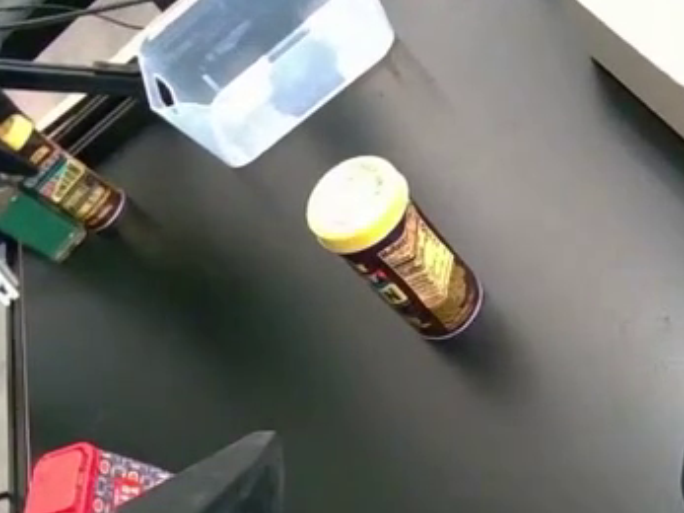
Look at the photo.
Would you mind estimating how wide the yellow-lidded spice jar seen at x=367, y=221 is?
approximately 4.3 cm
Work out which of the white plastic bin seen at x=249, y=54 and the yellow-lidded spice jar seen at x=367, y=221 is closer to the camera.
the yellow-lidded spice jar
